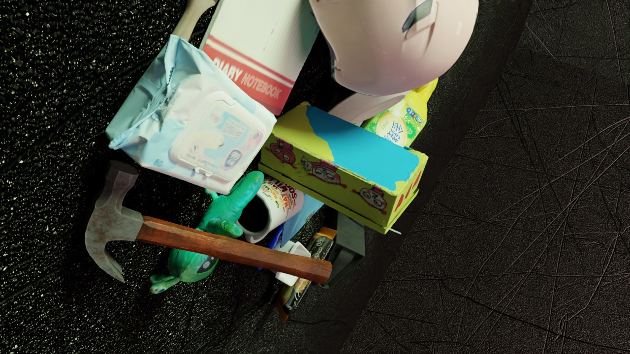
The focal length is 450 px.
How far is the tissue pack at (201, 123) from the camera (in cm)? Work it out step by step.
Edges: (135, 85), (250, 164)
Real span across the line of sight ≈ 13.9 cm
Apparent span = √((250 - 135)² + (164 - 85)²) = 140 px
Depth = focal length × real span / apparent span = 450 × 13.9 / 140 = 44.7 cm
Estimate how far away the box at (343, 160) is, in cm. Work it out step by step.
Edges: (274, 125), (414, 198)
Real span across the line of sight ≈ 23.1 cm
Apparent span = √((414 - 274)² + (198 - 125)²) = 158 px
Depth = focal length × real span / apparent span = 450 × 23.1 / 158 = 65.8 cm
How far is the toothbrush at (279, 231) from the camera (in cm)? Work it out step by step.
Edges: (300, 204), (257, 269)
Real span across the line of sight ≈ 14.8 cm
Apparent span = √((300 - 257)² + (269 - 204)²) = 78 px
Depth = focal length × real span / apparent span = 450 × 14.8 / 78 = 85.4 cm
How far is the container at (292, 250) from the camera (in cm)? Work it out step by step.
Edges: (299, 242), (277, 279)
Real span across the line of sight ≈ 8.8 cm
Apparent span = √((299 - 277)² + (279 - 242)²) = 43 px
Depth = focal length × real span / apparent span = 450 × 8.8 / 43 = 92.1 cm
